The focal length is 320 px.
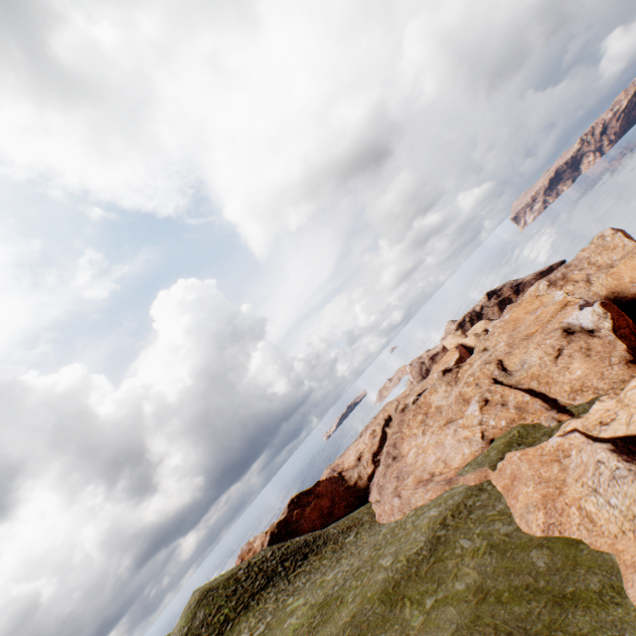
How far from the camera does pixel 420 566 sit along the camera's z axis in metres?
19.1

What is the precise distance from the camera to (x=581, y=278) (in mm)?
55750

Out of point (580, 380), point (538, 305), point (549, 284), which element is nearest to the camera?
point (580, 380)

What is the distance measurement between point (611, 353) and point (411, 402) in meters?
38.3

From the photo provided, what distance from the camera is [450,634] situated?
41.9 feet

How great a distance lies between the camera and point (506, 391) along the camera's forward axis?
34125mm

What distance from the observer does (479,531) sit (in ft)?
62.1

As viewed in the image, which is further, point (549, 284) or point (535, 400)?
point (549, 284)

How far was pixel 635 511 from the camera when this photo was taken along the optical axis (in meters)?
11.9

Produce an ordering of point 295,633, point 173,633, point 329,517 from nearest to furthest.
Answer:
point 295,633 < point 173,633 < point 329,517

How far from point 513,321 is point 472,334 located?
3237cm

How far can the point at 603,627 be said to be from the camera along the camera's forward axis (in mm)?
9844

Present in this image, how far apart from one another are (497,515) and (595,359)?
1792 centimetres

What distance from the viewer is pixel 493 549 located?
54.2 ft

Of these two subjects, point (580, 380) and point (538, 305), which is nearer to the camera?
point (580, 380)

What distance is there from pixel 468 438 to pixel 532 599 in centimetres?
2274

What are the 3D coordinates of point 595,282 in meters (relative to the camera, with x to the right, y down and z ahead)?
(44.79, -5.69, 51.28)

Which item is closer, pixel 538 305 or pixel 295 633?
pixel 295 633

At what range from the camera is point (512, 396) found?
32.9 meters

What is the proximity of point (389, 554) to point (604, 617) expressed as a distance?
16281mm

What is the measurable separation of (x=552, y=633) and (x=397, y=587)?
32.8 ft

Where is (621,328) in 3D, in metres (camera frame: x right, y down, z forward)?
(27.15, 0.93, 28.44)

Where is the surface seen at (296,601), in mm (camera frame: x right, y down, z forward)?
(-1867, 24786, 27781)
